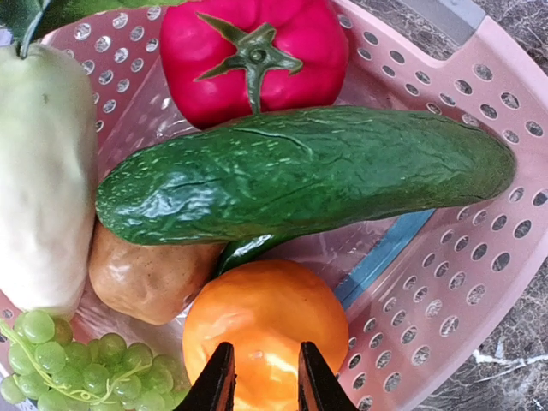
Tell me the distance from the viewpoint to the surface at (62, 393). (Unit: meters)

0.106m

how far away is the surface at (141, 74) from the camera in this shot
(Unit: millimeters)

152mm

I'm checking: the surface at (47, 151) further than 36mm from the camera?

yep

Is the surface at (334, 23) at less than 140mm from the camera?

yep

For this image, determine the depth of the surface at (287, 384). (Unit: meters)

0.103m

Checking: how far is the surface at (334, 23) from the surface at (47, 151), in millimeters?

109mm

